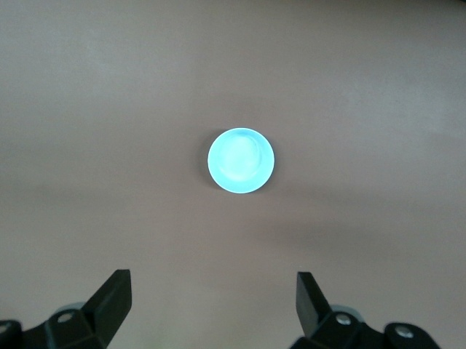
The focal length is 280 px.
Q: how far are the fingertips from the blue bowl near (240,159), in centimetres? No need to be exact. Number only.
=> 40
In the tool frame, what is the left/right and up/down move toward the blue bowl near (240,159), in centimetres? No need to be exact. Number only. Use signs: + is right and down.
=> (3, -5)
